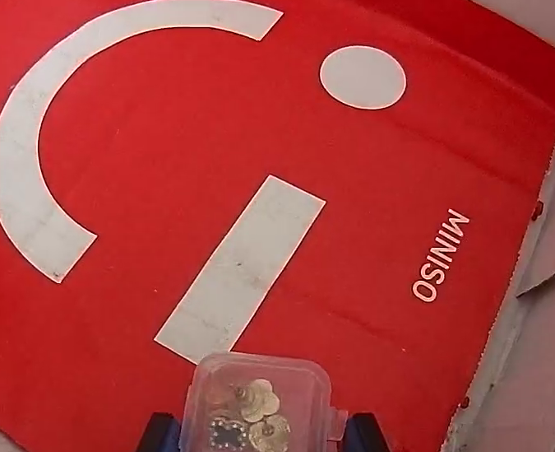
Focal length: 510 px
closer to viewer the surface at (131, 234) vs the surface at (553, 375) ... the surface at (553, 375)
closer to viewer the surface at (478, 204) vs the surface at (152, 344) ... the surface at (152, 344)
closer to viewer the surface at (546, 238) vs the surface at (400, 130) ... the surface at (546, 238)
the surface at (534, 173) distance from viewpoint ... 6.6 in
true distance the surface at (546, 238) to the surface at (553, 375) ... 2.3 in
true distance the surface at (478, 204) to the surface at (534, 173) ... 1.1 in
